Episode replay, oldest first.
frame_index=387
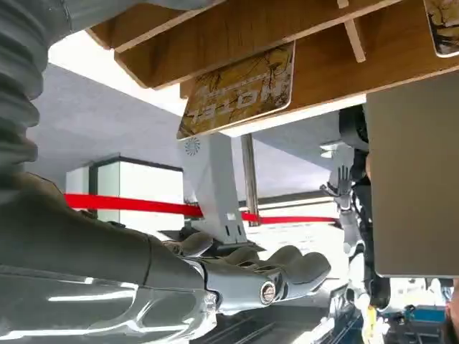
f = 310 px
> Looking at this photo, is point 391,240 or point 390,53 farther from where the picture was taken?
The farther one is point 391,240.
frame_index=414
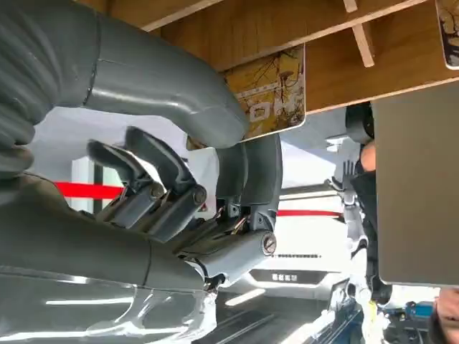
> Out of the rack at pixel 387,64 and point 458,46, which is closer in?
That would be point 458,46.
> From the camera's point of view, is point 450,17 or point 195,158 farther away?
point 195,158
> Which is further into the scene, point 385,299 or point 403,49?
Point 385,299, by depth.
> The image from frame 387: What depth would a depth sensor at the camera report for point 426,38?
The depth is 12.7 centimeters.
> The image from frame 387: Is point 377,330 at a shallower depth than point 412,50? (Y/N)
N
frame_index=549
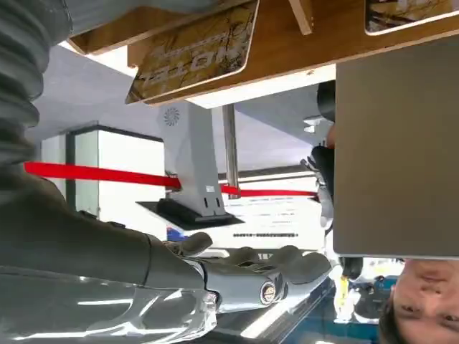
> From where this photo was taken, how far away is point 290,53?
About 14.1 centimeters from the camera.
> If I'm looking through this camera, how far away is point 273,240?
684.4 centimeters.
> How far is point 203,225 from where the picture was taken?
That's 132.1 centimeters.
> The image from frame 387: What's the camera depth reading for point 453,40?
Around 9.1 centimeters.
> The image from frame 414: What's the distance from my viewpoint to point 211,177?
142.7 centimeters from the camera.
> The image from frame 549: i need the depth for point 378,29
About 8.7 centimeters from the camera.
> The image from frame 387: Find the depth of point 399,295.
172.5 centimeters, roughly.
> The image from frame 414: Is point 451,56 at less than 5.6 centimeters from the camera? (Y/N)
N
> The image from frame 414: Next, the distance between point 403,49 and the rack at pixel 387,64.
They're about 0.8 centimeters apart.
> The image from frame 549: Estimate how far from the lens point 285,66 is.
The depth is 14.2 centimeters.
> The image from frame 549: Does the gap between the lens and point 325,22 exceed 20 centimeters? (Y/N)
N
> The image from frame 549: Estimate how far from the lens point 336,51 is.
It's roughly 12.8 centimeters from the lens.
